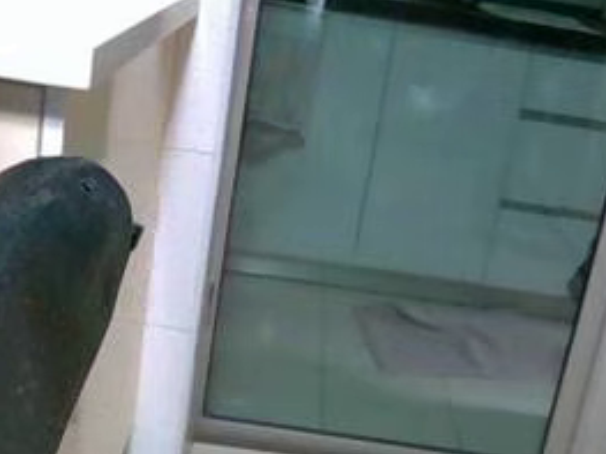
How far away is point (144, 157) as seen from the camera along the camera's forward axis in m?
1.023

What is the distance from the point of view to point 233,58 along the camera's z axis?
1190 mm

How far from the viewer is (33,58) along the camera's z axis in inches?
27.57

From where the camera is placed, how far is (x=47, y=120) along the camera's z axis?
72.8 centimetres

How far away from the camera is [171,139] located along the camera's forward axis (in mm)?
1190

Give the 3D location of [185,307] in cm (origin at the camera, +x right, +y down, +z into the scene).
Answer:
(-16.2, 10.7, 127.5)

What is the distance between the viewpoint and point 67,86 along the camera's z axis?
2.310 ft

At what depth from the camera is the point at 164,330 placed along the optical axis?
4.192 ft

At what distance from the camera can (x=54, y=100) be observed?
2.377 feet

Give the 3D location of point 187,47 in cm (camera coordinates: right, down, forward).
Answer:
(-14.6, -22.4, 114.6)

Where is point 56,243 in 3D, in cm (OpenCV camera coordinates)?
(-2.3, 0.1, 8.7)

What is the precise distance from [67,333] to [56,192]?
0.014 m

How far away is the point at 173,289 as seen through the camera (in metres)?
1.263
